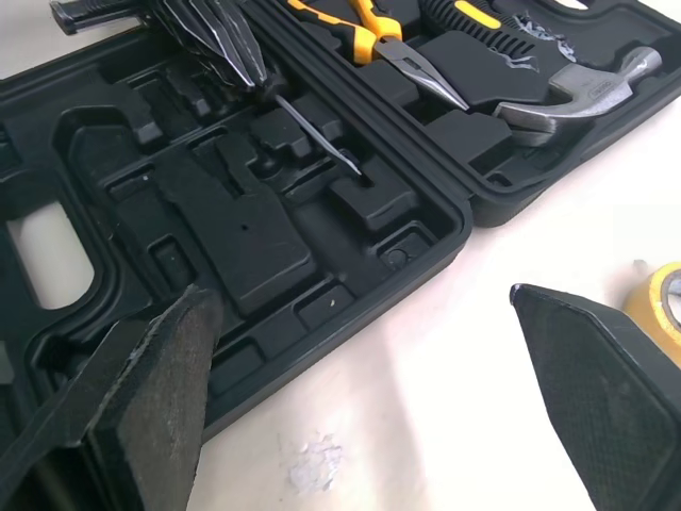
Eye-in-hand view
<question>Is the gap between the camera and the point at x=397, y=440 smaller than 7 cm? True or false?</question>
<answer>False.</answer>
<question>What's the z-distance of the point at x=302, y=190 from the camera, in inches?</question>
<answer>Approx. 8.2 in.</answer>
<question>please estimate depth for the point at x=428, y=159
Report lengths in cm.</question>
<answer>Approx. 20.0 cm.</answer>
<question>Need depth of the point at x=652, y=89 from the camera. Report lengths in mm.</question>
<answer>Approx. 217 mm.</answer>
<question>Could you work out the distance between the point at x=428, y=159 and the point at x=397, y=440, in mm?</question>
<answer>Approx. 125 mm.</answer>
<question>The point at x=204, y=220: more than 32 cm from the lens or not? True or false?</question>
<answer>False.</answer>
